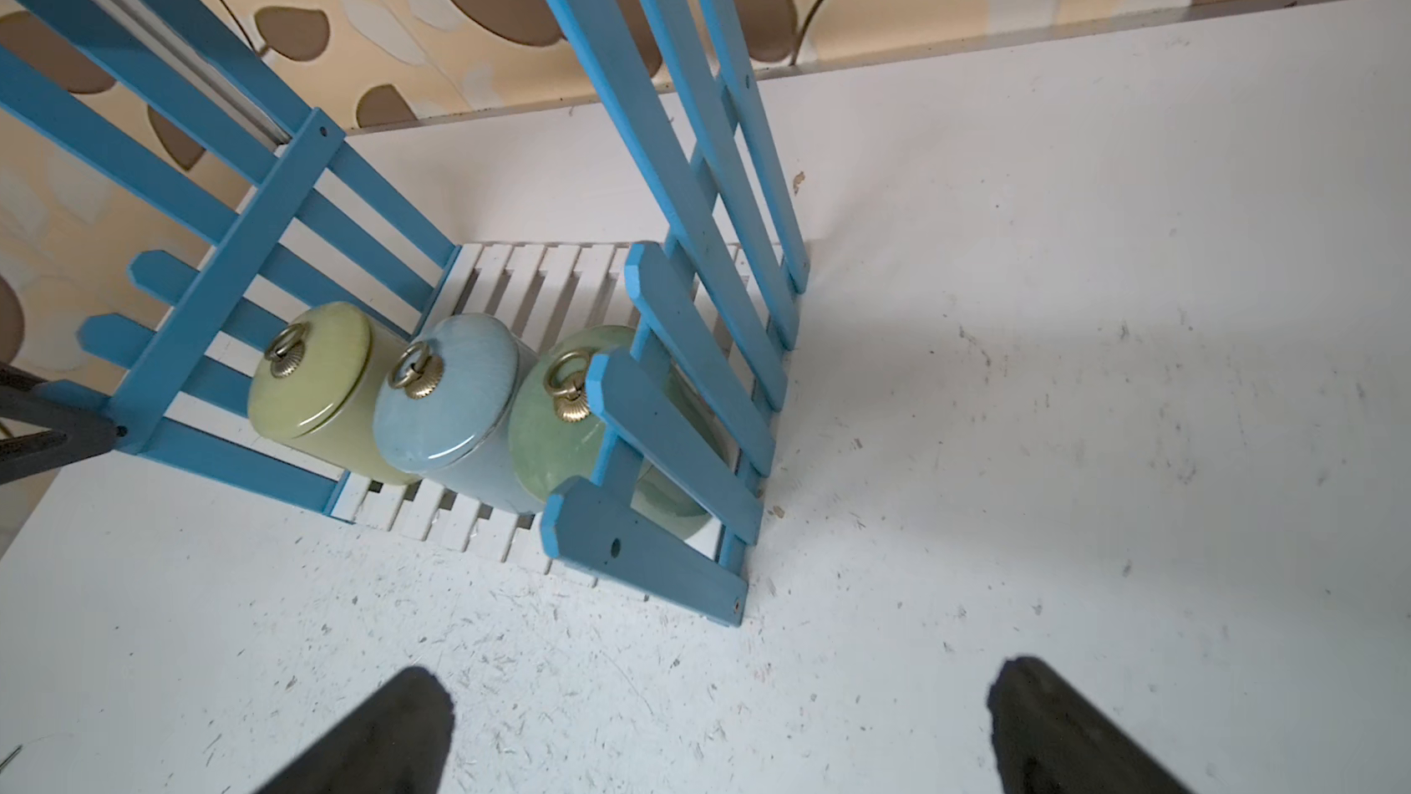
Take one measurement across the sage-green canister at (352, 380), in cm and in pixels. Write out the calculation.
True size ≈ 7.7 cm
Edges: (323, 459), (375, 321)
Size in the image = √((375 − 323)² + (459 − 321)²) = 147 px
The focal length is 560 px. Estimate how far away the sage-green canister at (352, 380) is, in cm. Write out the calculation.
Depth = focal length × true size / size in the image = 560 × 7.7 / 147 = 29.3 cm
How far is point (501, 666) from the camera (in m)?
0.314
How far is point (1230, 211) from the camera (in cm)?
29.7
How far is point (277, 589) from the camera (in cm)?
38.8
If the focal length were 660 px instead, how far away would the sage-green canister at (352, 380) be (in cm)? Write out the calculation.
Depth = focal length × true size / size in the image = 660 × 7.7 / 147 = 34.6 cm
